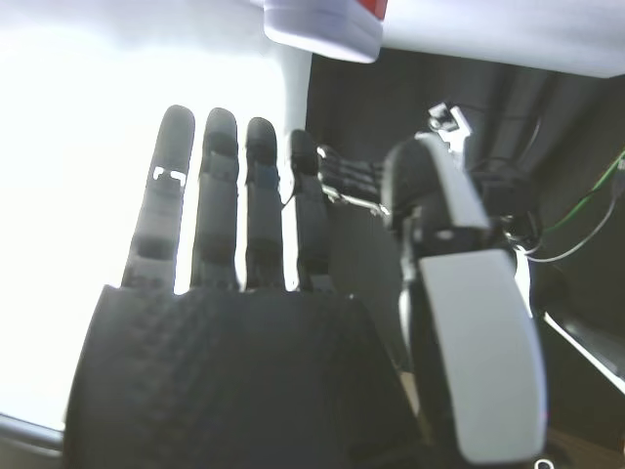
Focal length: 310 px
**quick q: the spot at pixel column 584, row 259 under 30 centimetres from the cam?
a. No
b. Yes**
a

**quick q: the spot at pixel column 404, row 113 under 100 centimetres from the cam?
a. Yes
b. No**
a

**quick q: the spot at pixel column 387, row 109 under 100 centimetres from the cam?
a. No
b. Yes**
b

**quick q: the spot at pixel column 556, row 236 under 120 centimetres from the cam?
a. Yes
b. No**
a

